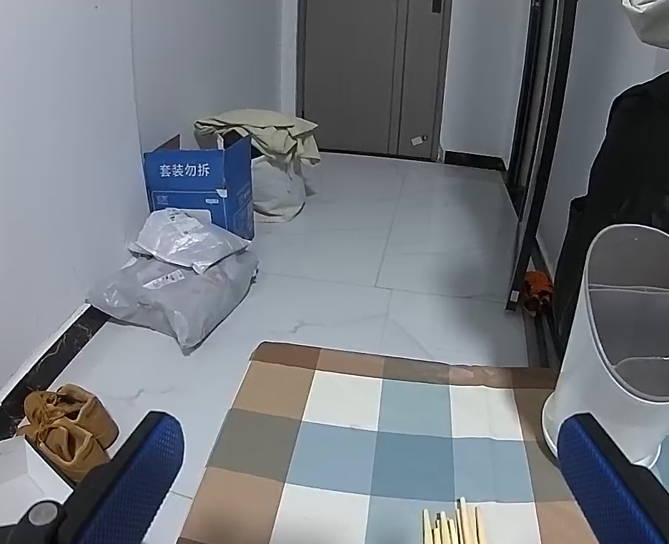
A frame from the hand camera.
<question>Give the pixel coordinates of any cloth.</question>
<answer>(x=340, y=452)</answer>
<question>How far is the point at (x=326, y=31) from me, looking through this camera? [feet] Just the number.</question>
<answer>6.9</answer>
